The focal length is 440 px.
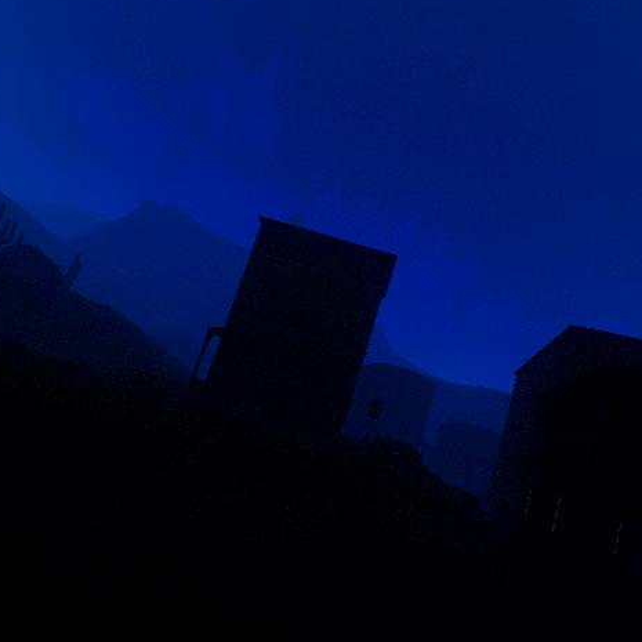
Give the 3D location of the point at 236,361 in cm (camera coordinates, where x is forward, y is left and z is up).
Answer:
(2539, 474, -229)

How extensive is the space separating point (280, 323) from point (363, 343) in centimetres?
489

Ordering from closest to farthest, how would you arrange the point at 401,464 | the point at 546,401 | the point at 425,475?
the point at 546,401
the point at 401,464
the point at 425,475

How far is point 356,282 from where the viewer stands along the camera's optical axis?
85.4ft

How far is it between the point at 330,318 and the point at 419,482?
33.6ft

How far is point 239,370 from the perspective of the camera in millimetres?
25239

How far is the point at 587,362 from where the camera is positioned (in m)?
20.6

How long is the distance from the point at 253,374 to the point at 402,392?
30.5 metres

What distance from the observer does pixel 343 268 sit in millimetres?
26288

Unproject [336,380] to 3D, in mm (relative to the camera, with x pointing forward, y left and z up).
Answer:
(24373, -854, -3295)

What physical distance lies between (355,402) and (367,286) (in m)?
32.5

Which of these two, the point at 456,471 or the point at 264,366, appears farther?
the point at 456,471

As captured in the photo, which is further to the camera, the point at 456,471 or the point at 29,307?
the point at 456,471

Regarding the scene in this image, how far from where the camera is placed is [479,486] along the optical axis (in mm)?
49908

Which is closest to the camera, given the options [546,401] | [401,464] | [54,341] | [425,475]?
[546,401]

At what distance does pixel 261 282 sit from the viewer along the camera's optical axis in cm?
2637

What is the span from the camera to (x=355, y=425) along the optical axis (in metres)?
51.0

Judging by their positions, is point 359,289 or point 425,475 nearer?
point 425,475

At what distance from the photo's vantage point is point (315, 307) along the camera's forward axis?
25.8m

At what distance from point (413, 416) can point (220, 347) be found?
32.5 m

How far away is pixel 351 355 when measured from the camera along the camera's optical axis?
987 inches

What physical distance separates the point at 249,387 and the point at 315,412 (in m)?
3.99

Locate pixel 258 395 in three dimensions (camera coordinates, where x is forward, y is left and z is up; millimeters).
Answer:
(24859, 3462, -4186)
